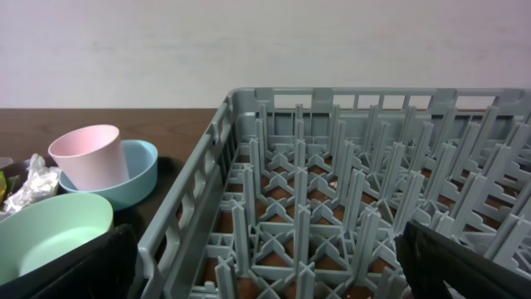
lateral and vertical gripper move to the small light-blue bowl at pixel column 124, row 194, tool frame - 173 millimeters to the left and 119 millimeters down
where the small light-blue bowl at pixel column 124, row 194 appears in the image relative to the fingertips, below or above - above
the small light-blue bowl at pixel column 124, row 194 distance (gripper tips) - 294 millimeters
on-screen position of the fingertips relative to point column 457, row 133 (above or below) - below
